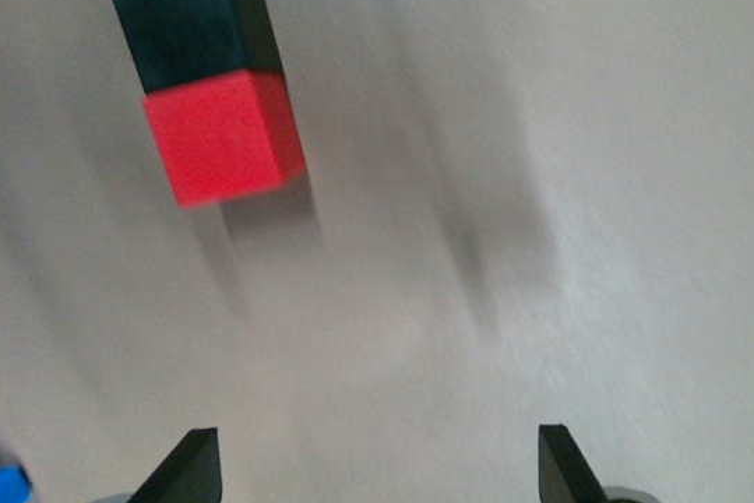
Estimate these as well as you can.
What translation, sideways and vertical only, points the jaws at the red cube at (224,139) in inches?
2 in to the left and 3 in up
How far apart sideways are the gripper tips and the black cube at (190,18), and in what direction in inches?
2 in to the left
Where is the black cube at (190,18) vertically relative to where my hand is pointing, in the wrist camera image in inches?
5 in up
